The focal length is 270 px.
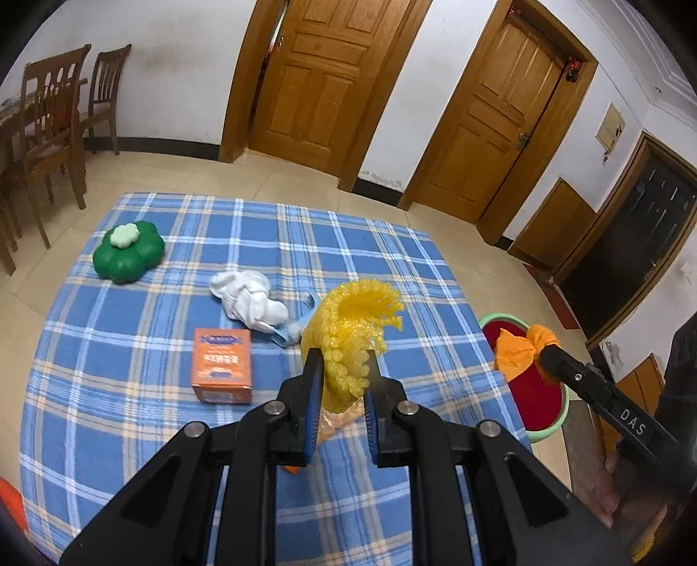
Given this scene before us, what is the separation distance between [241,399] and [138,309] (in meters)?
0.147

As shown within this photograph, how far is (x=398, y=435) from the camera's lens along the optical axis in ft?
0.220

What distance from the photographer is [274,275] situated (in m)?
0.302

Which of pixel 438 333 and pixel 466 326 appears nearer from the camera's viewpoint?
pixel 438 333

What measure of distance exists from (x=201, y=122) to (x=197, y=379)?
1919 mm

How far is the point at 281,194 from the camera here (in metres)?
1.504

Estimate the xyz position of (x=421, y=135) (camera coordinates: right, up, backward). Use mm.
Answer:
(494, 988, -1477)

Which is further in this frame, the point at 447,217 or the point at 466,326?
the point at 447,217

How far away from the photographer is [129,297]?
213 mm

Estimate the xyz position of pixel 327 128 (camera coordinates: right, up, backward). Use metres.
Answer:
(-0.126, 1.147, -1.674)

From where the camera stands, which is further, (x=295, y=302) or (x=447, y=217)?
(x=447, y=217)

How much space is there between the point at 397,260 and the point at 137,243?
35.5cm

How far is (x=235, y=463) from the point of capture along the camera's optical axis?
0.050m

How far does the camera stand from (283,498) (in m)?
0.150

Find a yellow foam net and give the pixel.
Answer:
(349, 344)

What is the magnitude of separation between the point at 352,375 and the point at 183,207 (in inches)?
14.67

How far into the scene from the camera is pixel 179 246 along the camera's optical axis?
283mm

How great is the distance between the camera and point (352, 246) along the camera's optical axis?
0.388 m
